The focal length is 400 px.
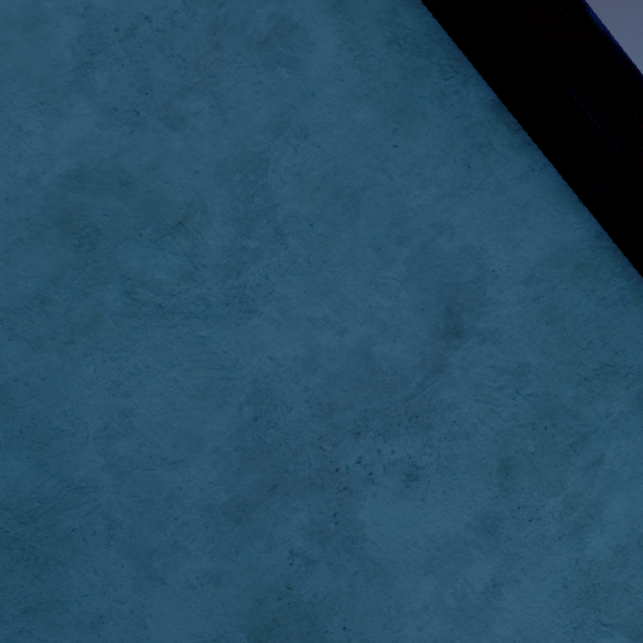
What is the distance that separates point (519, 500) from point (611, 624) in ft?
1.35

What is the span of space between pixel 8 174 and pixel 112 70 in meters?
0.40

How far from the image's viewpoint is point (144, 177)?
104cm

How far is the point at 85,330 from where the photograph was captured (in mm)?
1051

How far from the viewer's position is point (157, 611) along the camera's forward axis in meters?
1.10

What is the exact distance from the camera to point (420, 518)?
1135mm

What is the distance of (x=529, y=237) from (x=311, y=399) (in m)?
0.74

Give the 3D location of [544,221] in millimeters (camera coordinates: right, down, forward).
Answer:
(606, -278, 1123)

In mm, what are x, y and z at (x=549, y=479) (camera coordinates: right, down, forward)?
(612, 422, 1154)

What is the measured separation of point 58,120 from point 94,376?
2.31 feet

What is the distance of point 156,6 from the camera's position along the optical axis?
103cm

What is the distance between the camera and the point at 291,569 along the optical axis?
44.0 inches

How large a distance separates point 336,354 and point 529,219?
25.3 inches

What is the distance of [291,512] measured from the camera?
111 cm

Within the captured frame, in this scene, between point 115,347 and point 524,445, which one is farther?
point 524,445

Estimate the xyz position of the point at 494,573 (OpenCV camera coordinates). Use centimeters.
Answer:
(46, 67, 115)

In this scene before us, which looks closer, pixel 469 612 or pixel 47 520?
pixel 47 520

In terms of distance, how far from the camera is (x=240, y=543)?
1.11 metres

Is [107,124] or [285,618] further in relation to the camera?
[285,618]

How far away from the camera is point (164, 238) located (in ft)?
3.46

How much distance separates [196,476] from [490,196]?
3.63 ft
